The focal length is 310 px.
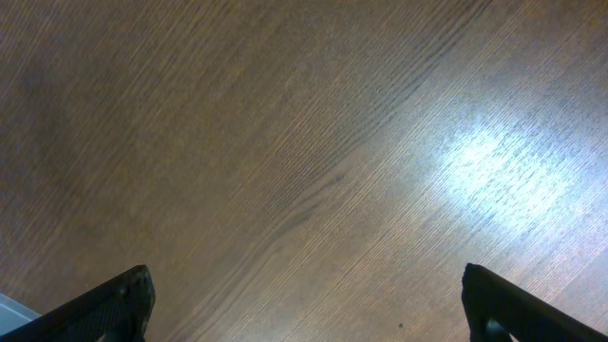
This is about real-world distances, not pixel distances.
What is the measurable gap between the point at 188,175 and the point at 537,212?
1.158 feet

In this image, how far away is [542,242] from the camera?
12.77 inches

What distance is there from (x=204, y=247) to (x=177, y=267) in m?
0.036

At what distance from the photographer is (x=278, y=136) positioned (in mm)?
285

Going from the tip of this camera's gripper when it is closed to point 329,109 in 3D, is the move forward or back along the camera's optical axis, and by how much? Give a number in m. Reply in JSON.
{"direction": "forward", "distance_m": 0.187}

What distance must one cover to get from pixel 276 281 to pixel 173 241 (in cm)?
11.1

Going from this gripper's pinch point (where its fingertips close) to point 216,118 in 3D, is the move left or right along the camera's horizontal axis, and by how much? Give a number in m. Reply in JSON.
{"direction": "left", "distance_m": 0.077}

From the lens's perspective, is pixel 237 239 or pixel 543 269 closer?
pixel 237 239

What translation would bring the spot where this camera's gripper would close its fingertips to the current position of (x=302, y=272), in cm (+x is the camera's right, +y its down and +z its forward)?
(0.2, 7.0, 22.1)

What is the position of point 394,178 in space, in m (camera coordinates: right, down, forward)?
(0.091, 0.008, 0.300)

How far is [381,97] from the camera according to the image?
282mm

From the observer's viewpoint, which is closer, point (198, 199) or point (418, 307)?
point (198, 199)

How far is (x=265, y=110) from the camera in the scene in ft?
0.915

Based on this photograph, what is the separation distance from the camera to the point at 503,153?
0.300 m

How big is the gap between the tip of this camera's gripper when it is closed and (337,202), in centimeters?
21.0

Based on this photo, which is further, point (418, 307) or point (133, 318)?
point (418, 307)

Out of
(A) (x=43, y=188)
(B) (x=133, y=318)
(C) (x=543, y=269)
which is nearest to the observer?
(B) (x=133, y=318)

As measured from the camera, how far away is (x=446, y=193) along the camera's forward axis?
12.04 inches

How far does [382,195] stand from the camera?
30.3 centimetres

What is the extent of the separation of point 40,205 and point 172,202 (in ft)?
0.400

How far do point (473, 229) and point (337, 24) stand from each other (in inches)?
9.58

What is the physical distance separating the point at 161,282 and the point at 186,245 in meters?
0.049

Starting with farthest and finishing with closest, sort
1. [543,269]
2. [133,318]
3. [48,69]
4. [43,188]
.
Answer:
[543,269]
[43,188]
[48,69]
[133,318]

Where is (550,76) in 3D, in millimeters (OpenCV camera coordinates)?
(234, -88, 286)

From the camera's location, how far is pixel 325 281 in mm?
320

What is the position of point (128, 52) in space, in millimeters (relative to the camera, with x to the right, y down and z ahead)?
(-147, -100, 261)

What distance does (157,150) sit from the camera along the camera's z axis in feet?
0.922
